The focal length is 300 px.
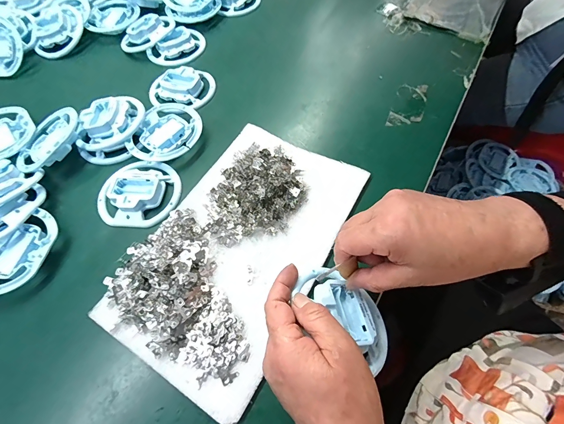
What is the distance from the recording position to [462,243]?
0.708ft

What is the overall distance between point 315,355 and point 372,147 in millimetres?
298

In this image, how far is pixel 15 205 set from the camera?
0.353 meters

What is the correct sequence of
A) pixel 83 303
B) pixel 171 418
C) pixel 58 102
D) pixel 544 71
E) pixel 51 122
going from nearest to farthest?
1. pixel 171 418
2. pixel 83 303
3. pixel 51 122
4. pixel 58 102
5. pixel 544 71

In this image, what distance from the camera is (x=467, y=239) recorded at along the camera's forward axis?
0.216 m

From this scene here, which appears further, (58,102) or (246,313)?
(58,102)

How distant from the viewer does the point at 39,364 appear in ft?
0.988

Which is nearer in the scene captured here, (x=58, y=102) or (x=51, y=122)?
(x=51, y=122)

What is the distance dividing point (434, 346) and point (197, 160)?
1.433 feet

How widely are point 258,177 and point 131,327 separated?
0.211 meters

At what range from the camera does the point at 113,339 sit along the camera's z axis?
0.297 meters

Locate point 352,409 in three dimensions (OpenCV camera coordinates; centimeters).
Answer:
(4.5, 12.5, 18.8)

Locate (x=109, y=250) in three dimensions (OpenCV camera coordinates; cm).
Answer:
(-20.7, 4.6, 35.4)

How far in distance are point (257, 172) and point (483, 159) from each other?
0.699 metres

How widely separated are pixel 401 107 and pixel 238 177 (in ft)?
0.898

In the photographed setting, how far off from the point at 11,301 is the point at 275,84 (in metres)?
0.464

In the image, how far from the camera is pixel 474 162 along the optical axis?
0.775 m

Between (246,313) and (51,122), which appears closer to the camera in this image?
(246,313)

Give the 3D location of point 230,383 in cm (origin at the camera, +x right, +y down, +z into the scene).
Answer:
(-4.7, 15.7, 27.1)

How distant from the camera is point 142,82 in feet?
1.681

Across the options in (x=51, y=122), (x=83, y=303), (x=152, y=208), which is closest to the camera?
(x=83, y=303)

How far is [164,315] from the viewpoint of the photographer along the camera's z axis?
28.2 centimetres

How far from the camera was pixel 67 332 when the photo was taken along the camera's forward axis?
0.312 metres
